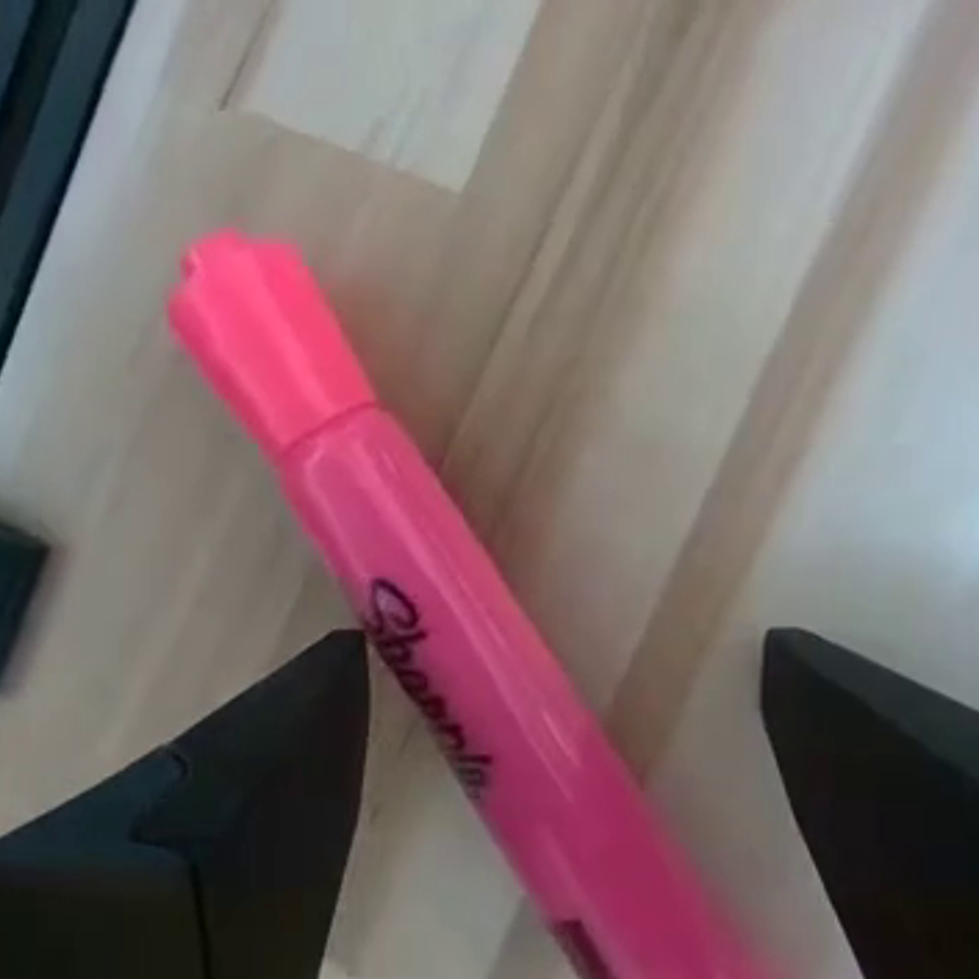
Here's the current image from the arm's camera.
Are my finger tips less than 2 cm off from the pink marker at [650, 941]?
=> no
